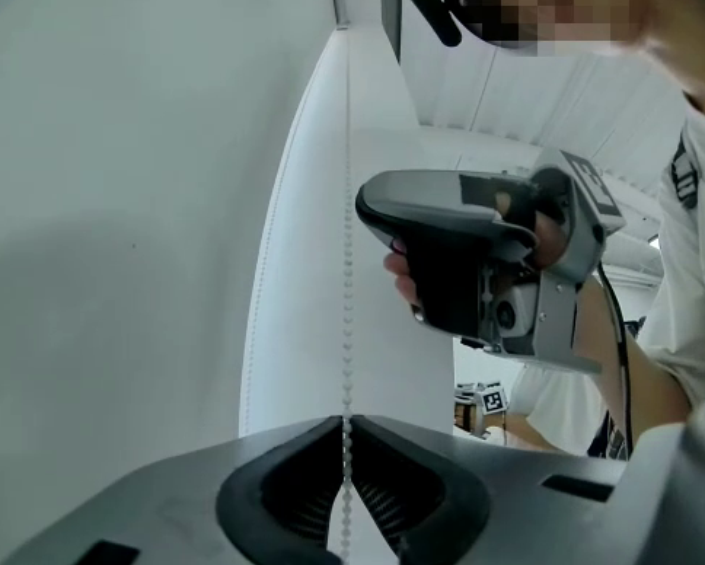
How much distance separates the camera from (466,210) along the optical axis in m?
0.113

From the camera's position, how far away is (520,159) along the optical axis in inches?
55.67

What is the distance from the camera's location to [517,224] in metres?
0.114

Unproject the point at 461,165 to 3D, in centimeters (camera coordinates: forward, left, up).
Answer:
(168.1, -90.7, 99.7)

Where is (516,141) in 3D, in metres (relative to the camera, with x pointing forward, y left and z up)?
(1.373, -1.261, 1.115)

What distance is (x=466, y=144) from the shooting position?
4.665 feet

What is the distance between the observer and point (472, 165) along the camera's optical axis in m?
1.655

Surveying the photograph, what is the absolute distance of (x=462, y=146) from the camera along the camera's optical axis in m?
1.430

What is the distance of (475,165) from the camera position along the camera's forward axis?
1.649 m

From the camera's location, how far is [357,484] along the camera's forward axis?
81 millimetres

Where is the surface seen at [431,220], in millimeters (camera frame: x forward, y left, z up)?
(126, -47, 37)

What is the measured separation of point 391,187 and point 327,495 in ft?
0.540

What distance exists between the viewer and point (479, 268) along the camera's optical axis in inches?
5.87
